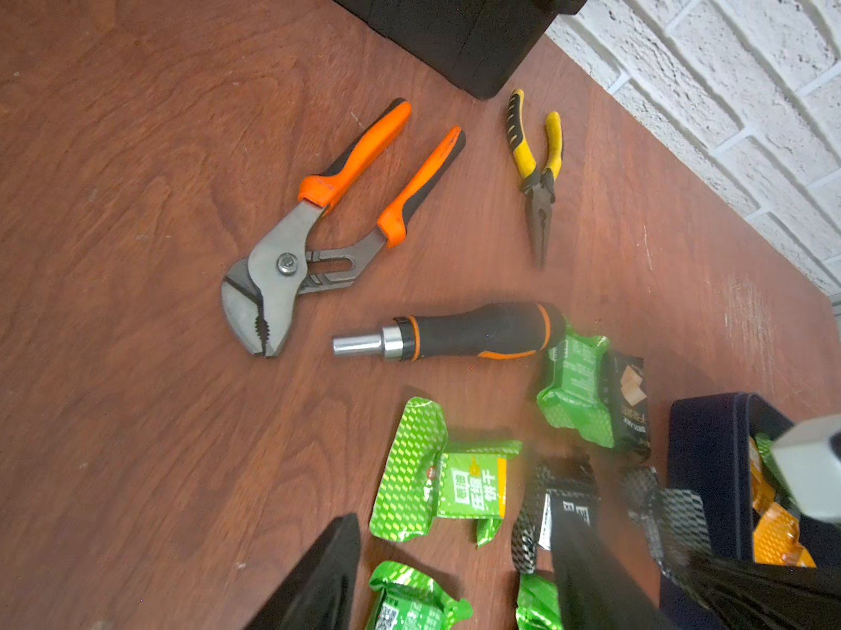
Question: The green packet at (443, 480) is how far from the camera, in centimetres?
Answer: About 18.9 cm.

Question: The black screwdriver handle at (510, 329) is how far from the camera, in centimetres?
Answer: About 22.0 cm.

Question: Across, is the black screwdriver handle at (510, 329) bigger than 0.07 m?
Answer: No.

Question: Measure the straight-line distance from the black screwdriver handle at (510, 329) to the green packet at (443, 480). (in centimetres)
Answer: Straight line: 9.0 cm.

